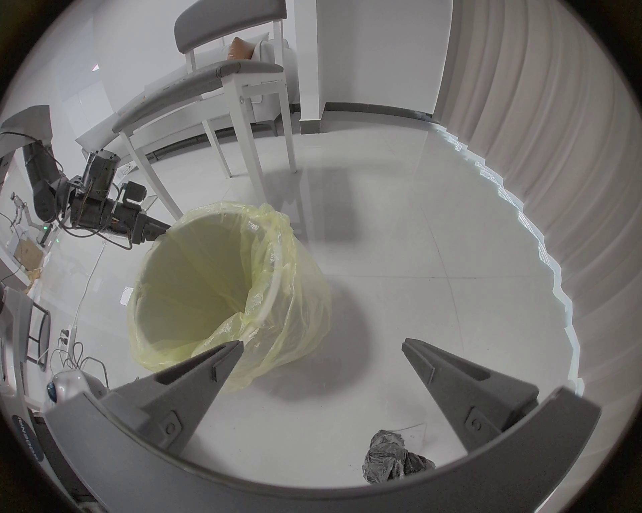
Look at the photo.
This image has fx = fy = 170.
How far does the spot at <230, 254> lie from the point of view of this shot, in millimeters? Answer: Approx. 287 millimeters.
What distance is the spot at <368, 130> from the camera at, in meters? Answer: Approx. 1.056 meters.
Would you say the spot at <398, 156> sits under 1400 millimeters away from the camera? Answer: Yes.
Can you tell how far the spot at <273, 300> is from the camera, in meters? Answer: Approx. 0.162 meters.
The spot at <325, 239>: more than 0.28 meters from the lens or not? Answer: Yes.
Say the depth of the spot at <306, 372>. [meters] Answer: Approx. 0.320 meters.
